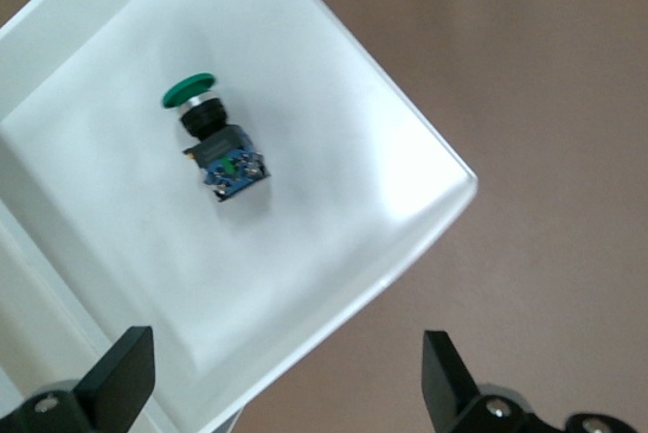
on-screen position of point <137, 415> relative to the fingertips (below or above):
Below
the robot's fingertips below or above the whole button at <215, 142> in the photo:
Below
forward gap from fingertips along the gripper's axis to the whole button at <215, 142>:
13.2 cm
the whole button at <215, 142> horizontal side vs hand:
Left
